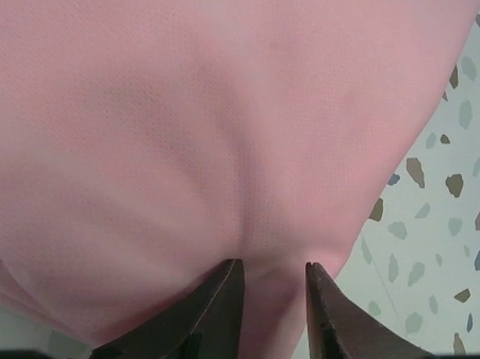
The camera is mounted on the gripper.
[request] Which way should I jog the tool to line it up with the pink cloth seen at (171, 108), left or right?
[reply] left
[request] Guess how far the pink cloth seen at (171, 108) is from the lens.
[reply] 12 cm
